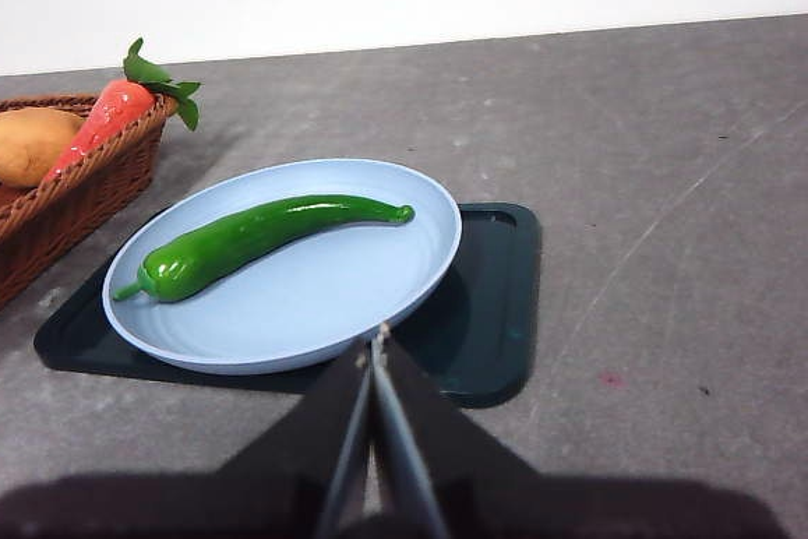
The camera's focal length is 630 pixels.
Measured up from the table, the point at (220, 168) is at 0.0 cm.
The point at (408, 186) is 2.7 cm above the table.
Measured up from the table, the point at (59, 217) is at 3.6 cm.
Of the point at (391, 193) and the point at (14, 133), the point at (14, 133) is higher.
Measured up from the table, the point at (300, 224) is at 1.8 cm.
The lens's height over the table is 21.7 cm.
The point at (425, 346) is 0.0 cm above the table.
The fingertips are 12.6 cm off the table.
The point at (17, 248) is 3.7 cm above the table.
